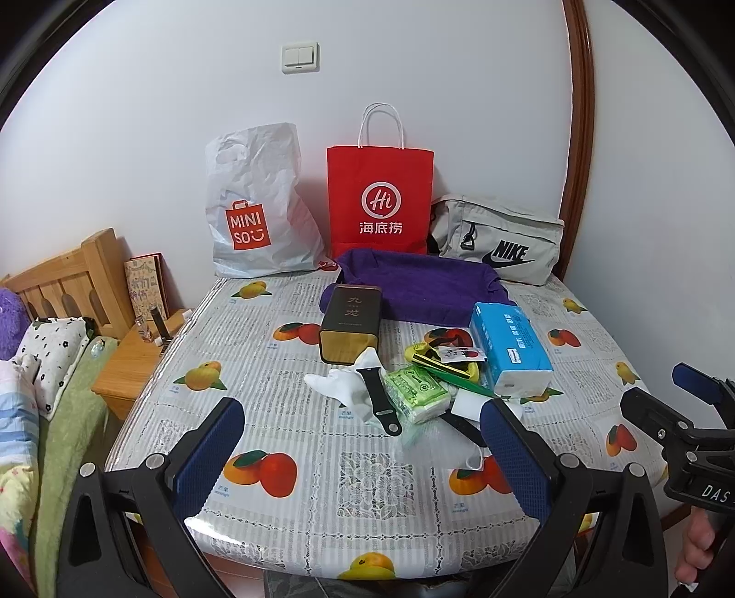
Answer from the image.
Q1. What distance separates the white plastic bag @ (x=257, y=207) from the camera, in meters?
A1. Close to 0.484 meters.

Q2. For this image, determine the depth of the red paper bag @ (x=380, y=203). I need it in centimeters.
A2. Roughly 58.2 centimeters.

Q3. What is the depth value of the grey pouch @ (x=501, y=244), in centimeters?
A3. That's 58.4 centimeters.

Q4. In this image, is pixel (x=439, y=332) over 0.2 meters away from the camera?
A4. Yes.

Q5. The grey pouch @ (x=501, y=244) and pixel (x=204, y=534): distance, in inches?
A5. approx 28.9 inches

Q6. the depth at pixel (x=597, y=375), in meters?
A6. 0.374 meters or so.

